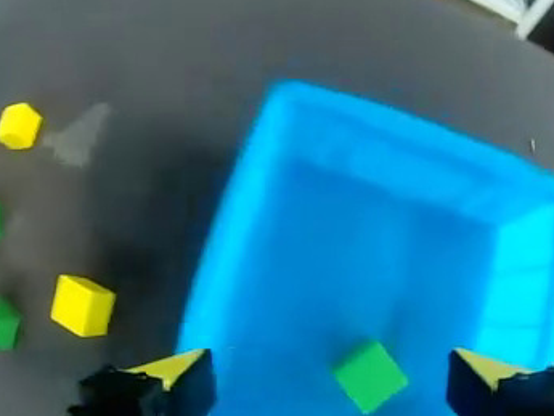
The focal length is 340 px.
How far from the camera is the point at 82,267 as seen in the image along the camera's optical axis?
0.217 m

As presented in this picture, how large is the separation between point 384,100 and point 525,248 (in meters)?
0.140

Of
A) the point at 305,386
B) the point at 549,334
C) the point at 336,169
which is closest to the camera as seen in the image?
the point at 549,334

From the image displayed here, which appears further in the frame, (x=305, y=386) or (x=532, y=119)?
(x=532, y=119)

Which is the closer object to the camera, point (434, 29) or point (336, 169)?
point (336, 169)

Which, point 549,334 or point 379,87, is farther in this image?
point 379,87

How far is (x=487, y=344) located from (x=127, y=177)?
10.44 inches

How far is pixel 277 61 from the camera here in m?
0.245

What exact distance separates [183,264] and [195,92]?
0.127 metres

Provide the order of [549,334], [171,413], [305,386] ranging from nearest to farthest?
1. [171,413]
2. [549,334]
3. [305,386]

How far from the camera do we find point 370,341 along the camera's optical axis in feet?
0.600

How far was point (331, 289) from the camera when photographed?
19.2cm

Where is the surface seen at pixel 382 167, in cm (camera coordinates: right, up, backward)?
(5.9, 2.3, -18.3)

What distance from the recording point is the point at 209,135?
0.232 m

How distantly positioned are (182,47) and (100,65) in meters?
0.085

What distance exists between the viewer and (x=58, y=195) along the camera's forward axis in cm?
23.4

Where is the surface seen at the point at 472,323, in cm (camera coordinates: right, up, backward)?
(12.0, -7.2, -17.7)

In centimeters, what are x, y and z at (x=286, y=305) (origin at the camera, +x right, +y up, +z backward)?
(0.5, -5.7, -19.3)

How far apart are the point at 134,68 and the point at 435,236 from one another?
0.895 ft

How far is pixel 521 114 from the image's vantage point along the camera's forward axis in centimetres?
21.7

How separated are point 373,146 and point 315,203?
5.4 centimetres

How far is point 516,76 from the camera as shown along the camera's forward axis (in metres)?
0.227

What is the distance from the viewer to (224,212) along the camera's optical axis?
14.1cm
